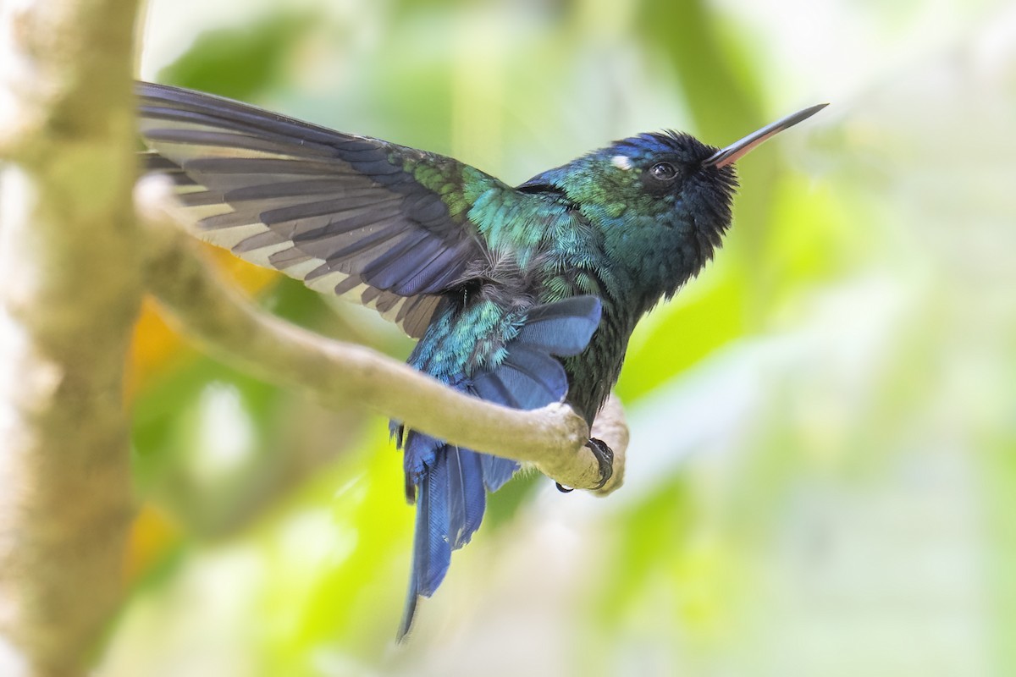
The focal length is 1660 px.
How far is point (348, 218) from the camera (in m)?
0.23
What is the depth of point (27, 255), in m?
0.14
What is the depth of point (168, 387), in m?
0.30
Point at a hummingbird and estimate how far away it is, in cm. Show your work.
Position in the image: (456, 260)
Endpoints: (146, 168), (644, 310)
Span in the image = √((644 - 146)² + (310 - 168)²) = 518 px
Actual span ≈ 7.2 cm
Depth = focal length · actual span / span in the image = 1660 · 7.2 / 518 = 23.1 cm
